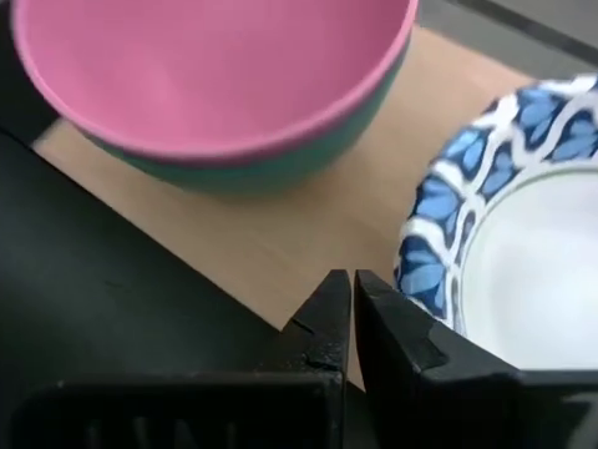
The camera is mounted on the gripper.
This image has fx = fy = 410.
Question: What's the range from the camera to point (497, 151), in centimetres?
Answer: I'd estimate 15.7 centimetres.

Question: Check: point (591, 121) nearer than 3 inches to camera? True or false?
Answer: false

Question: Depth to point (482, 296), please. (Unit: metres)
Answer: Around 0.164 metres.

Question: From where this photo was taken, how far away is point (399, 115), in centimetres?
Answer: It's roughly 23.6 centimetres from the lens.

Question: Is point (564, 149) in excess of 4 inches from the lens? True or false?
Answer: true

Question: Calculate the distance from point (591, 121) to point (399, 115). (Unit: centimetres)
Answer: Best guess: 10.0 centimetres.

